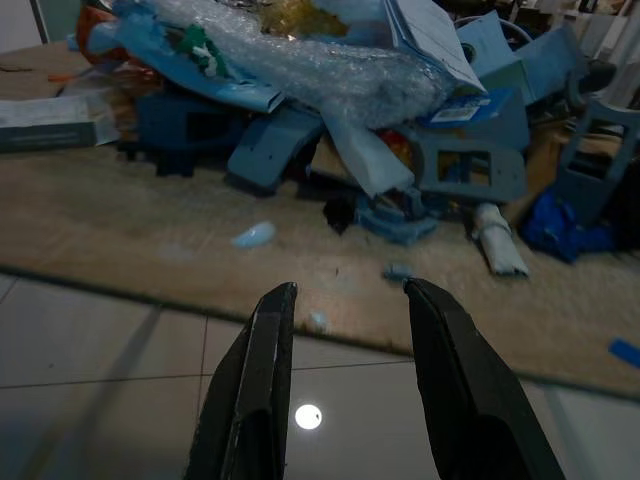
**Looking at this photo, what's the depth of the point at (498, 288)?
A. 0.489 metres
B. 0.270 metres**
B. 0.270 metres

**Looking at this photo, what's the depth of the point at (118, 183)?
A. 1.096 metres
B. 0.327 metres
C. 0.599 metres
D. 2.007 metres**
B. 0.327 metres

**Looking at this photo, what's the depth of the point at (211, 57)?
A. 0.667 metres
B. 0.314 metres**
B. 0.314 metres

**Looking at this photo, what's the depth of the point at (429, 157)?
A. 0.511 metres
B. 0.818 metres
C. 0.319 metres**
C. 0.319 metres

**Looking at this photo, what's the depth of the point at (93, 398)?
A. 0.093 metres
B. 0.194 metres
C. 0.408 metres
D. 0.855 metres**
D. 0.855 metres

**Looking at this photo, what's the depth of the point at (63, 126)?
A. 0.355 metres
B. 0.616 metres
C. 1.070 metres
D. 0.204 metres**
A. 0.355 metres

